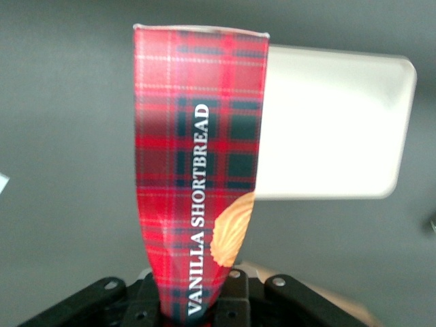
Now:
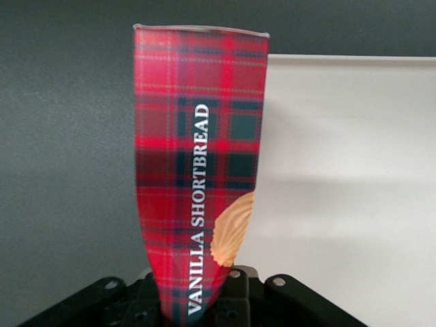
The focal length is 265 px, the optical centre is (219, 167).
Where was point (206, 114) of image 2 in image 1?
moved
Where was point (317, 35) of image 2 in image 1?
[293, 36]
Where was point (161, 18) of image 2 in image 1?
[217, 21]
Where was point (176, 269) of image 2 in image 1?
moved
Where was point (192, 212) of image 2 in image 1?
moved
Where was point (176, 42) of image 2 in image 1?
moved
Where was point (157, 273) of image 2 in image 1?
on the gripper
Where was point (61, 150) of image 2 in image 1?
hidden
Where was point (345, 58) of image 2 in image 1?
[306, 50]
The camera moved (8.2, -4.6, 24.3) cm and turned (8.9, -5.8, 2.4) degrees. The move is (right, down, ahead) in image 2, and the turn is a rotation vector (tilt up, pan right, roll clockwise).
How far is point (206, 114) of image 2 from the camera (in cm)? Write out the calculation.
Match in image 1: it moved, so can't triangulate
Depth ≈ 8.5 cm
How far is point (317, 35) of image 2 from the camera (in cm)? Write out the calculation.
Match in image 1: (293, 36)
Lens distortion: small
Corrected for the turn = (293, 36) rotated by (-8.9, 5.8, -2.4) degrees = (313, 77)
Disparity in y = 77 - 35 = 42 px
Pixels from centre = 77 - 167 = -90 px
Depth = (focal length * move down - pixels from centre * move ahead) / disparity = (265 * (-4.6) - (-90) * 24.3) / 42 = (-1219 - (-2187)) / 42 = 968 / 42 = 23.0 cm
